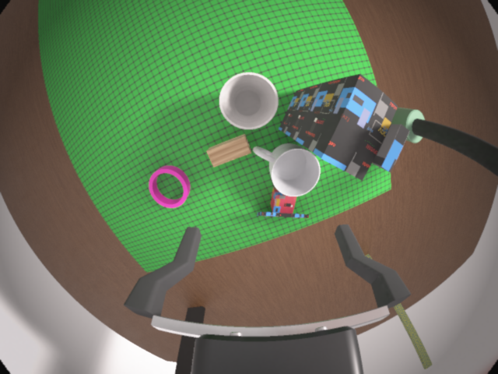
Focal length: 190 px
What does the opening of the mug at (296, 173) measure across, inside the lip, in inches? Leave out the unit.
3.4
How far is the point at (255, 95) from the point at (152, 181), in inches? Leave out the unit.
11.1
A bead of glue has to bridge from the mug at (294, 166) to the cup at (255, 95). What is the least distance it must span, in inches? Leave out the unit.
1.9
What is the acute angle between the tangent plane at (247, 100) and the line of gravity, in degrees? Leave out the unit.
90
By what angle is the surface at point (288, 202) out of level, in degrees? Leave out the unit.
0
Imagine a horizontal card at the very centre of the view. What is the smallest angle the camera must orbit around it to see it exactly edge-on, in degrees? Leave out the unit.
66
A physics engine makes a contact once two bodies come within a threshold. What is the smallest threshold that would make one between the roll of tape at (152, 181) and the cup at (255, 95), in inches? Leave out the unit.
6.6
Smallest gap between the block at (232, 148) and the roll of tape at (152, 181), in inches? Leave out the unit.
2.9
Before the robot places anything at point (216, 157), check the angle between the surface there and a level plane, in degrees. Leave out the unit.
0
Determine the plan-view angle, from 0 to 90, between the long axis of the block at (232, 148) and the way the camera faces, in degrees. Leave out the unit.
72
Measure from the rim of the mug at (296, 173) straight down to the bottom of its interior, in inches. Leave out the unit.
2.7
